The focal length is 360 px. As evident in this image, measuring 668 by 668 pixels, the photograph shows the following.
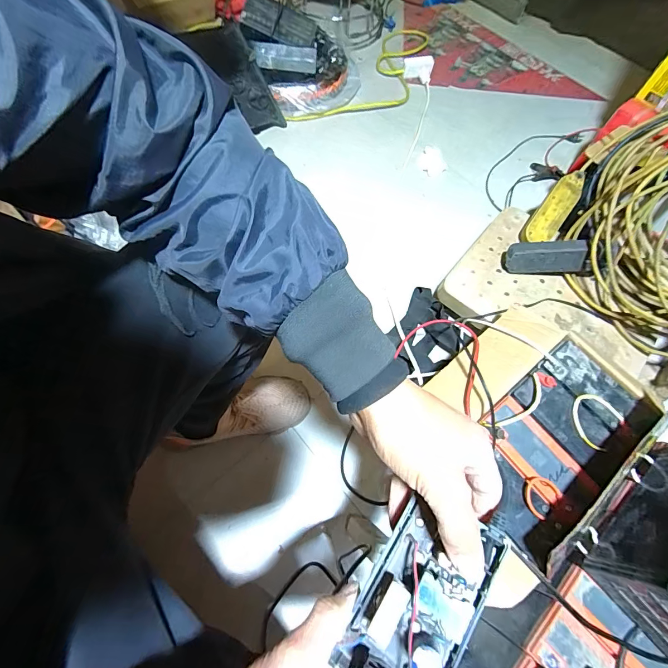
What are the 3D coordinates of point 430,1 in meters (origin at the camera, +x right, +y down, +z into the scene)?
(0.363, -1.245, 1.339)

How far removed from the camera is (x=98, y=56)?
18.6 centimetres

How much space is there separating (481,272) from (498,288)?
0.163 feet

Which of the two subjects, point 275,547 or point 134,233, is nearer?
point 134,233

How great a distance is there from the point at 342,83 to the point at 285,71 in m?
0.182

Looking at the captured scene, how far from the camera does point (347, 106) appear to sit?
42.48 inches

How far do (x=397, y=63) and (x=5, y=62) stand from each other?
4.292 feet

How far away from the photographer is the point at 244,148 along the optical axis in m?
0.240

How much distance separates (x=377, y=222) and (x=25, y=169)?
0.899m

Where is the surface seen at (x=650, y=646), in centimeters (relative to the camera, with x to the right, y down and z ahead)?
(40.6, 40.1, 45.8)

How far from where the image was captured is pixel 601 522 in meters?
0.524

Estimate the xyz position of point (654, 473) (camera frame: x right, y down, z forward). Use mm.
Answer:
(476, 206, 530)

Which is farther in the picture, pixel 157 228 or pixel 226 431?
pixel 226 431

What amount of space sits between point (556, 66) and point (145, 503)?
5.715 ft

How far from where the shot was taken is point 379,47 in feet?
4.007

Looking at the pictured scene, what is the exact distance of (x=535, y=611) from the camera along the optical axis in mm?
501

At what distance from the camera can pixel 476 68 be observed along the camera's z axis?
3.933 feet

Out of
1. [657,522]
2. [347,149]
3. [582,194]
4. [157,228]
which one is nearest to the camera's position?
[157,228]

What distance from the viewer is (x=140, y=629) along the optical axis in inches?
13.06

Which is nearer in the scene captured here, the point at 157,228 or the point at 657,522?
the point at 157,228

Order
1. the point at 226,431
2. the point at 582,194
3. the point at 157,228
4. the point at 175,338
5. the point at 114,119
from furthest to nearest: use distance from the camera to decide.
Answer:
the point at 582,194, the point at 226,431, the point at 175,338, the point at 157,228, the point at 114,119

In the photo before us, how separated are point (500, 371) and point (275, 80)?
1025 millimetres

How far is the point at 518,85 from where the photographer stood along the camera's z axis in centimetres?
118.3
